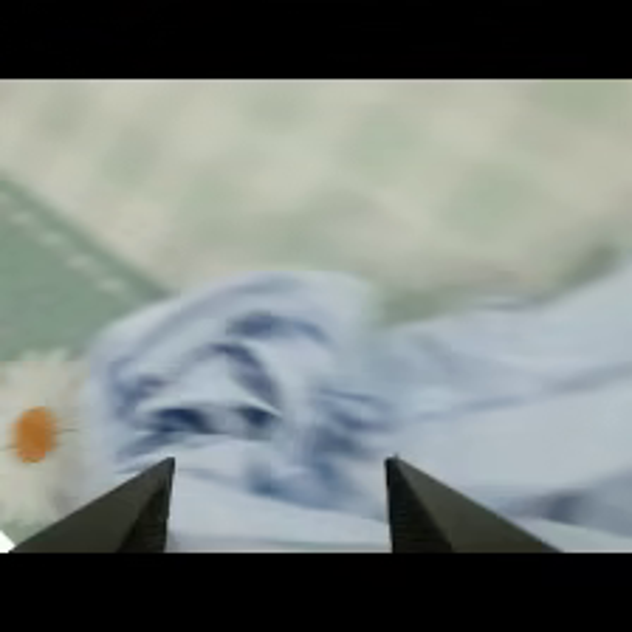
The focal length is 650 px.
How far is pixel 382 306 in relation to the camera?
0.379 m

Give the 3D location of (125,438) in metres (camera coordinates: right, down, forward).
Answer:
(-0.100, 0.059, 0.434)

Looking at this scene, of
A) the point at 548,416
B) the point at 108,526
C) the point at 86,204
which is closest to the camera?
the point at 108,526

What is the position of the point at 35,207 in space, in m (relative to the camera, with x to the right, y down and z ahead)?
(-0.181, -0.109, 0.489)

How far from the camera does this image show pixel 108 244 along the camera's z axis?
1.506ft

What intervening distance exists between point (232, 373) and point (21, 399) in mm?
172

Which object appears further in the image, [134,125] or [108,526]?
[134,125]

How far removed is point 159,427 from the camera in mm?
425

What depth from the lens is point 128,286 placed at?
449 mm

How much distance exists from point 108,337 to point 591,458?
30.8 cm

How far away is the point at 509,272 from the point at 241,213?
17.2cm

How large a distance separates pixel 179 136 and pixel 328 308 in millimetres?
167

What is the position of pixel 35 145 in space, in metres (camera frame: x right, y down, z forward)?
(-0.183, -0.158, 0.496)

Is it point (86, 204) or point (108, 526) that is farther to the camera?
point (86, 204)

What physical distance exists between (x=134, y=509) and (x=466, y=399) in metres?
0.245

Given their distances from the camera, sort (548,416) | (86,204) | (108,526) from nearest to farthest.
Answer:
(108,526) < (548,416) < (86,204)

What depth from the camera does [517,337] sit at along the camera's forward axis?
13.72 inches

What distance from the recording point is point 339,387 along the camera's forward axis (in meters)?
0.383

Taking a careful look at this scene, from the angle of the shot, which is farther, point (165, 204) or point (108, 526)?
point (165, 204)

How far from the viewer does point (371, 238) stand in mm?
386

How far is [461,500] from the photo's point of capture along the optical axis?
160 mm

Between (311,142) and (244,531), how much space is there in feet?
0.808

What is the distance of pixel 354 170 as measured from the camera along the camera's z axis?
39.5cm
